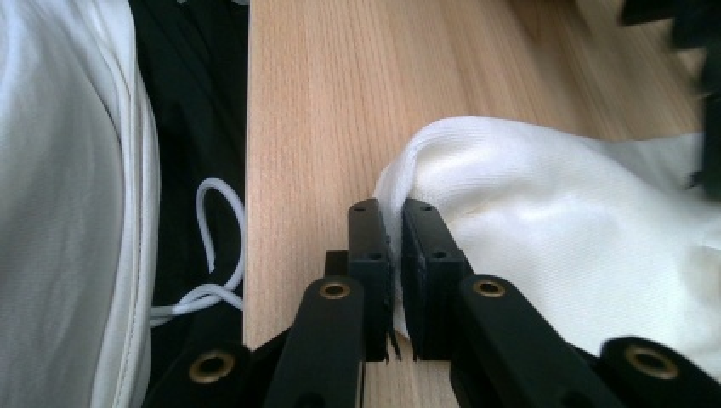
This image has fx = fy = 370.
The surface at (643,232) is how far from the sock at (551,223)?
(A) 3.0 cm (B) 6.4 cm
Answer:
A
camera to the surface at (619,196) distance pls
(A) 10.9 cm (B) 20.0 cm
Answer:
A
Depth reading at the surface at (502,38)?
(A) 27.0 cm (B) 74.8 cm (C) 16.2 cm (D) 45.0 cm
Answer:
C
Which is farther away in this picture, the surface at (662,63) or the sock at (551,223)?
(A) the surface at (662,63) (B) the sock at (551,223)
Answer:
A
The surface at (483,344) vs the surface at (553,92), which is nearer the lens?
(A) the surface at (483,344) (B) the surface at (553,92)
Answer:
A
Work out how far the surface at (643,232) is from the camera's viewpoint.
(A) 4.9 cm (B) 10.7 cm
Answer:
B
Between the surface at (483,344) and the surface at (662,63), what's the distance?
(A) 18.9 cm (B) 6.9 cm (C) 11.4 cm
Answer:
A
